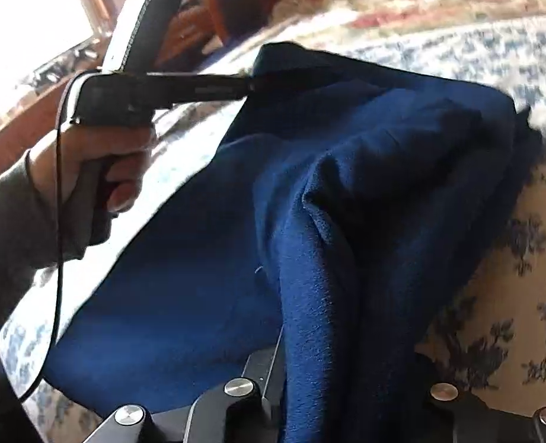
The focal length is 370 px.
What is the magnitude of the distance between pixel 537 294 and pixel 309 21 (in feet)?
4.409

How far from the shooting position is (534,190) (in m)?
0.204

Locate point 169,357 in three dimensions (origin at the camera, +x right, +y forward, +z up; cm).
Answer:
(-5.4, 17.2, -6.8)

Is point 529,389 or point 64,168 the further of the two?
point 64,168

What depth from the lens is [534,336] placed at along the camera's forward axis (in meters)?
0.123

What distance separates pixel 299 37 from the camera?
1033mm

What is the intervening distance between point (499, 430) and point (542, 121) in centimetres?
30.7

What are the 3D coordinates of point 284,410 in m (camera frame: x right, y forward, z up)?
(0.001, 0.079, -0.045)

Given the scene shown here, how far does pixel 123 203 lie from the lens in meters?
0.248

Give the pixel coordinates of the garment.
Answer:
(348,210)

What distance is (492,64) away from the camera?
38.4cm

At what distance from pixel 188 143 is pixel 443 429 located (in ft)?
1.867

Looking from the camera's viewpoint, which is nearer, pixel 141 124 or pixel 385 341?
pixel 385 341

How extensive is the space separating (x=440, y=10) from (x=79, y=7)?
1.969 metres

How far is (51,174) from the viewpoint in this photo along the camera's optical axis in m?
0.215

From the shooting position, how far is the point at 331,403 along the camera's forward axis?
0.078 meters

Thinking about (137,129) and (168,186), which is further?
(168,186)

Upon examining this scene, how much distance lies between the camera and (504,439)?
0.057 meters
